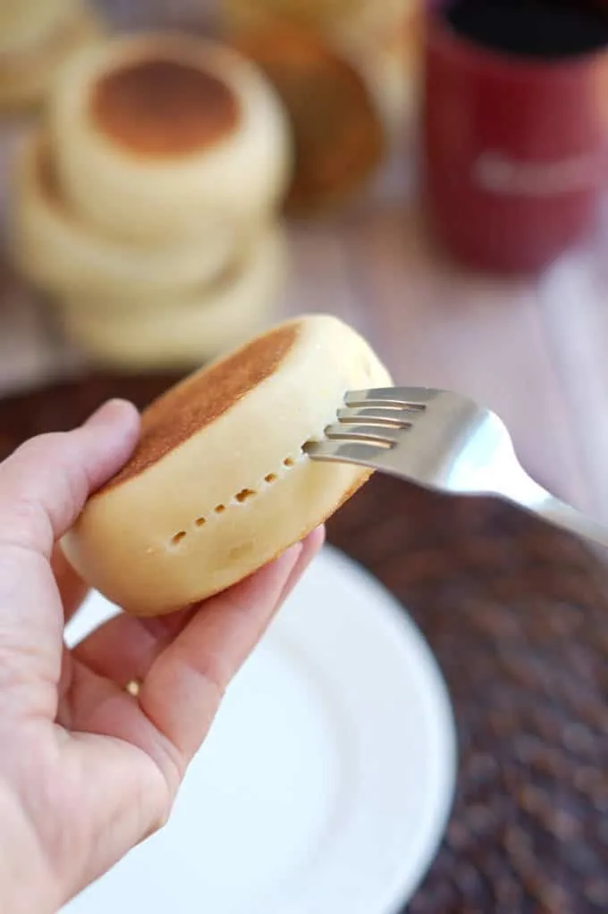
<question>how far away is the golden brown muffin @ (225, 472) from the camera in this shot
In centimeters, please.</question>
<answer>Close to 37.2 cm.</answer>
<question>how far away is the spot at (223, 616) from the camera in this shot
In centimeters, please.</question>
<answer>Close to 41.3 cm.</answer>
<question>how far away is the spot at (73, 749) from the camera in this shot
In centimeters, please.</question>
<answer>Close to 38.2 cm.</answer>
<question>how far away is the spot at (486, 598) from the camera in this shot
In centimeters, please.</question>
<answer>Close to 50.8 cm.</answer>
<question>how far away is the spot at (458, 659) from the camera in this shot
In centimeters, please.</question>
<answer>Close to 49.2 cm.</answer>
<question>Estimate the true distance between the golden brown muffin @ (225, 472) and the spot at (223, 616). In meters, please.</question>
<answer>The distance is about 0.054 m.</answer>
